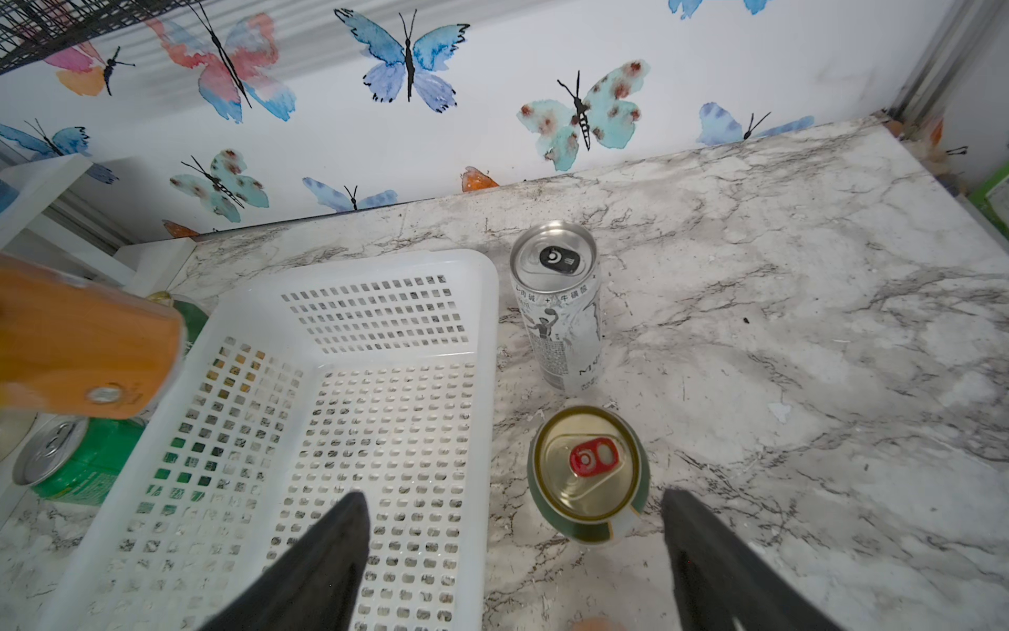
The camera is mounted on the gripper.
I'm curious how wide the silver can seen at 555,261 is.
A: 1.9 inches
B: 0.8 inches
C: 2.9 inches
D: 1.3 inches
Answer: A
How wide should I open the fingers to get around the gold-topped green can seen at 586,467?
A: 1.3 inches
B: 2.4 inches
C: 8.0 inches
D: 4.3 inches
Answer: B
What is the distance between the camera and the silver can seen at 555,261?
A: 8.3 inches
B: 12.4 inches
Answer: A
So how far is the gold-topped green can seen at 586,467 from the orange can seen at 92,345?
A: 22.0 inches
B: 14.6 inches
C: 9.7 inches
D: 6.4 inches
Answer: C
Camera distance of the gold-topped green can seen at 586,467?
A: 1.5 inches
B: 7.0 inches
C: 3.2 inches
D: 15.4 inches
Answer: B
